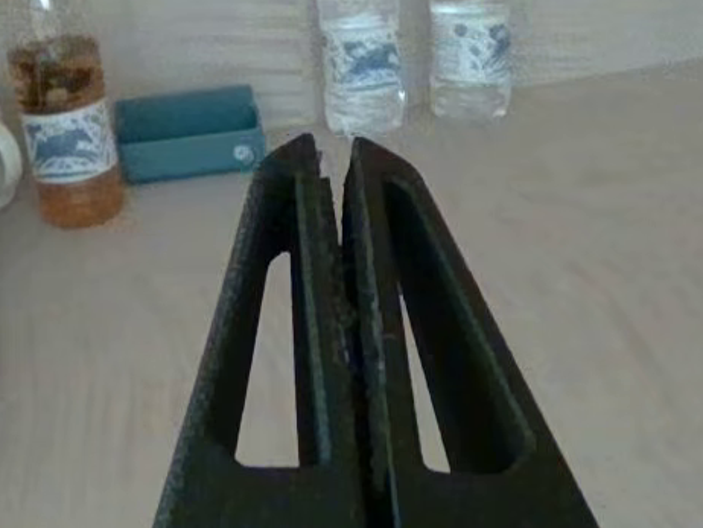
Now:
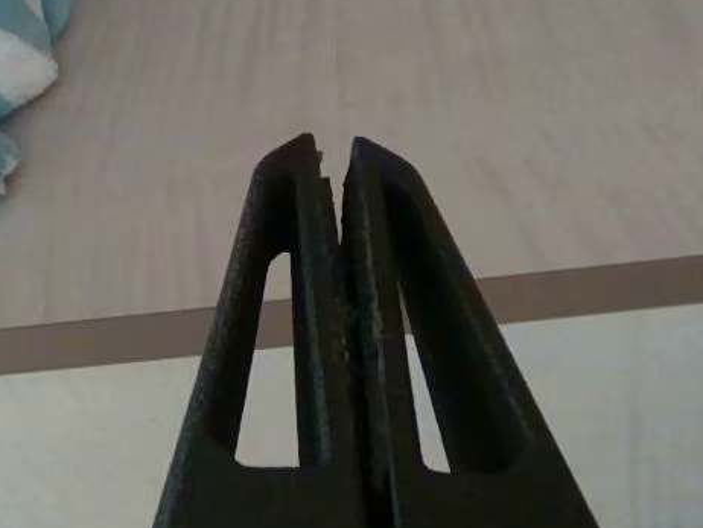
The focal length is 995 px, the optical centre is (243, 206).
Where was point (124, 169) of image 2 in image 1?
out of view
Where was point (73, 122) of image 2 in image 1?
out of view
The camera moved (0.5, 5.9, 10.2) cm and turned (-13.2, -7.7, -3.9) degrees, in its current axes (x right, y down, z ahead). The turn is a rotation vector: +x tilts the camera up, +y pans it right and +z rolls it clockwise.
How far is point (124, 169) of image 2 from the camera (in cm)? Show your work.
In image 1: out of view, so can't triangulate
Estimated depth ≈ 36.0 cm
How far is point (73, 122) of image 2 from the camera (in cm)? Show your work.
In image 1: out of view, so can't triangulate
Estimated depth ≈ 38.8 cm
